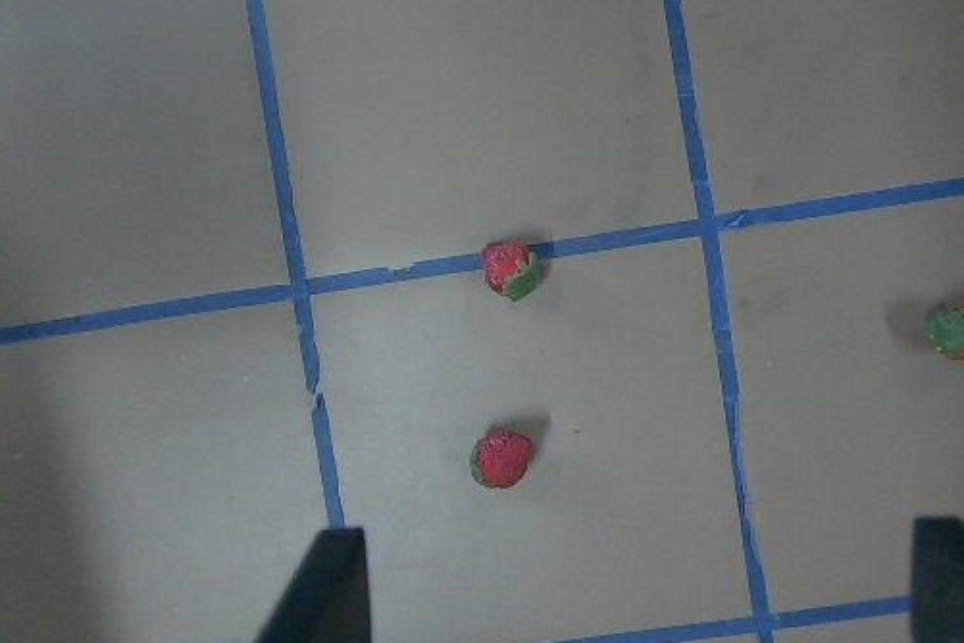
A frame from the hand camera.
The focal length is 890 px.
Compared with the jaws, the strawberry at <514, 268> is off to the left.
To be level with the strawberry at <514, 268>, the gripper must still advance 0.34 m.
